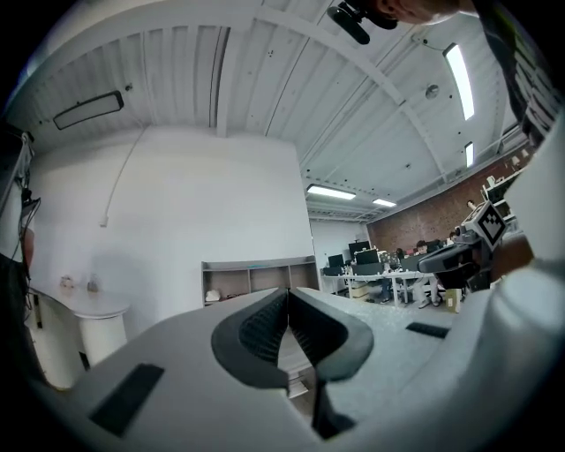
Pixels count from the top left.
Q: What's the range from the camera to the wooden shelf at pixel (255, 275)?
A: 100.2 cm or so.
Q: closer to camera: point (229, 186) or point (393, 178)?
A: Point (229, 186) is closer to the camera.
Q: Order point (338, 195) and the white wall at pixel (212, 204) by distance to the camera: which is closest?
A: The nearer one is the white wall at pixel (212, 204).
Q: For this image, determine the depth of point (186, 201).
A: 96.0 cm or so.
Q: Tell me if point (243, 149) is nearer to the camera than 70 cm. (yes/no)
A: No
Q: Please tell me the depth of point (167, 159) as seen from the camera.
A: That's 97.6 cm.
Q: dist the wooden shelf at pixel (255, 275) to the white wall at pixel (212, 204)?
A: Around 69.5 cm.
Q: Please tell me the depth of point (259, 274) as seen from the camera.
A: 101.6 cm or so.
